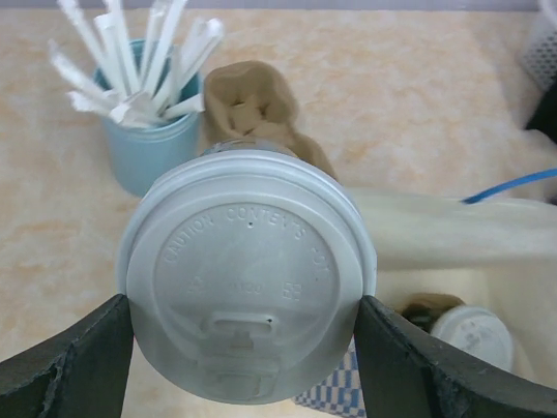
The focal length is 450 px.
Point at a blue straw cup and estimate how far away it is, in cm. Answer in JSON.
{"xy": [147, 150], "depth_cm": 44.5}
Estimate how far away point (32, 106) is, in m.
0.57
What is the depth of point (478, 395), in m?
0.07
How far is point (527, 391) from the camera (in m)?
0.07
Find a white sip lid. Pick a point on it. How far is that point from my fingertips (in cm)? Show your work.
Where the fingertips would meet: at (244, 306), depth ≈ 14.9 cm
White sip lid: at (247, 266), depth ≈ 13.7 cm
Ahead = object depth - fingertip depth = 13.7 - 14.9 = -1.2 cm
Right of the fingertips ≈ 0.1 cm
Down from the fingertips ≈ -1.4 cm
Straight-line distance = √(ahead² + right² + down²) = √((-1.2)² + 0.1² + (-1.4)²) = 1.8 cm
